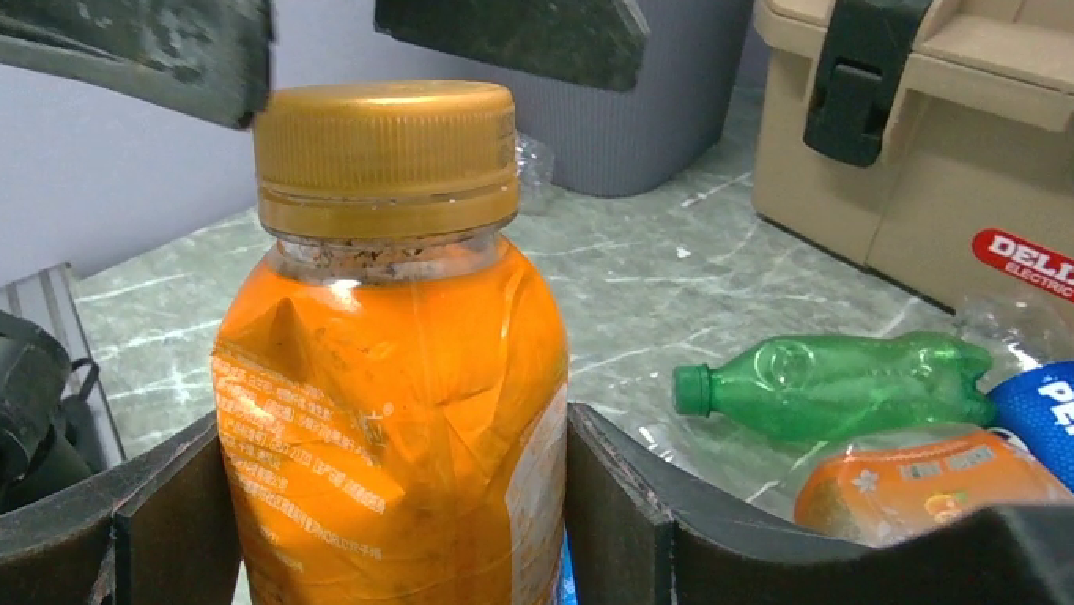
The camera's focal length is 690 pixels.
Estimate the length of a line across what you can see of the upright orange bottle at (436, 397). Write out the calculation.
Real size ≈ 5.7 cm
Edges: (214, 397), (566, 397)
Apparent size = 566 - 214 = 352 px
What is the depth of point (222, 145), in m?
0.65
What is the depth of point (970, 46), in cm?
35.1
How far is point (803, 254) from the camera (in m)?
0.52
